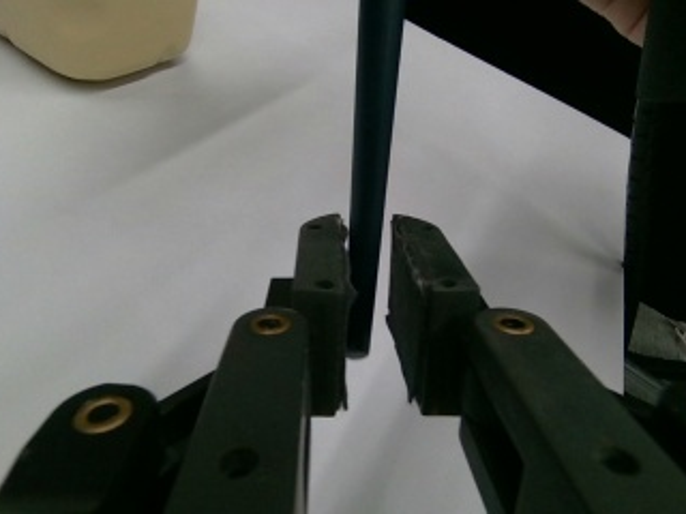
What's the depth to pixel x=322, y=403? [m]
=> 0.08 m
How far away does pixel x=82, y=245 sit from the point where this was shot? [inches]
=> 6 in
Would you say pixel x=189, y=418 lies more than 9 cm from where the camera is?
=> no
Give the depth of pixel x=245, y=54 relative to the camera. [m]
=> 0.29 m
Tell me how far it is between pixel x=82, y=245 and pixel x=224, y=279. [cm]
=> 5 cm
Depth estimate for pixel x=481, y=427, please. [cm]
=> 8 cm
